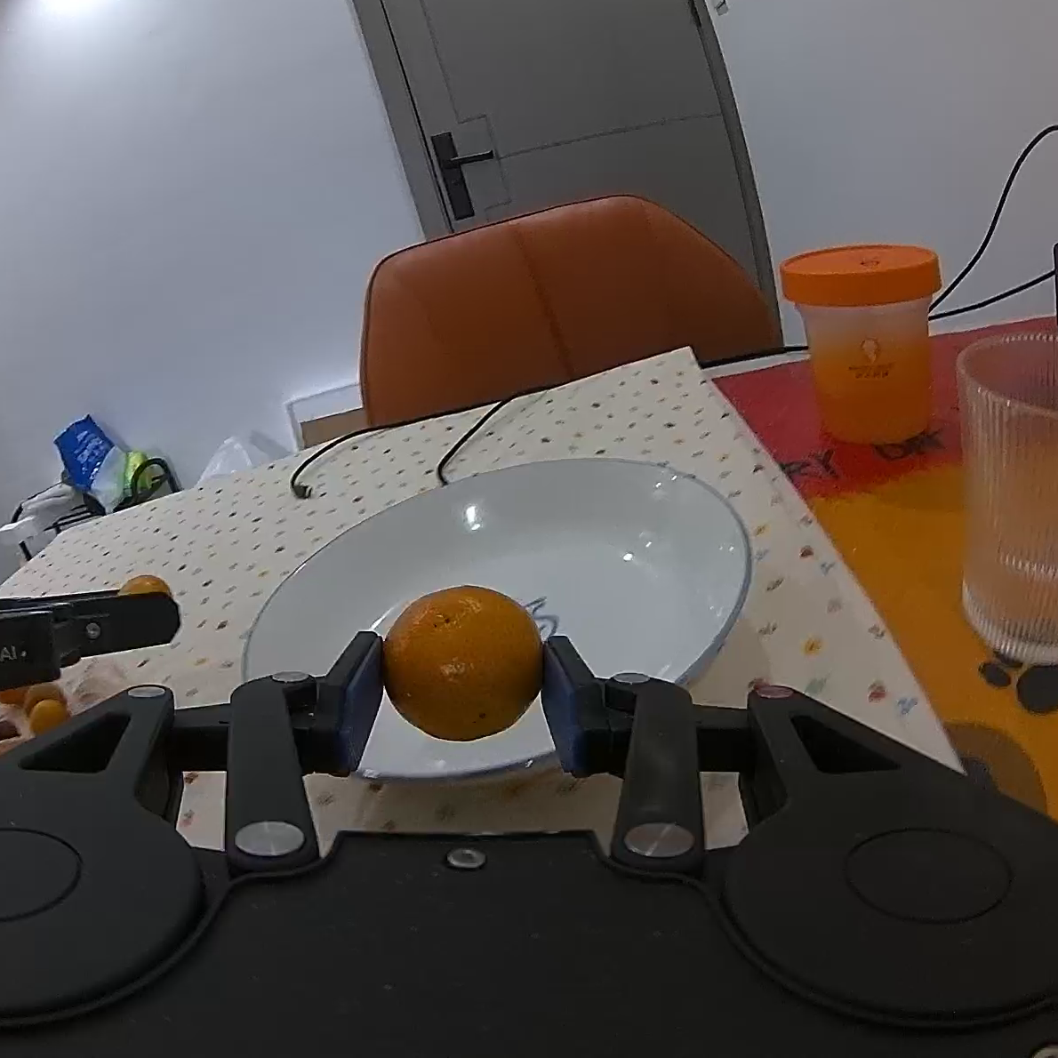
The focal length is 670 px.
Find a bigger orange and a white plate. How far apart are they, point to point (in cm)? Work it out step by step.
Bigger orange: pixel (464, 650), depth ≈ 12.2 cm
White plate: pixel (627, 558), depth ≈ 29.2 cm
Offset across the image ≈ 7.2 cm
Depth offset = 29.2 - 12.2 = 17.0 cm
Straight-line distance = sqrt(offset across the image^2 + depth offset^2) = sqrt(7.2^2 + 17.0^2) = 18.5 cm
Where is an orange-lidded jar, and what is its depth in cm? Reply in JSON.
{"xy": [864, 301], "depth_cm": 30.1}
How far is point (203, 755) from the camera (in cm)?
8.5
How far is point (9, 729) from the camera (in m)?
0.283
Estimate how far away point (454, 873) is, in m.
0.053
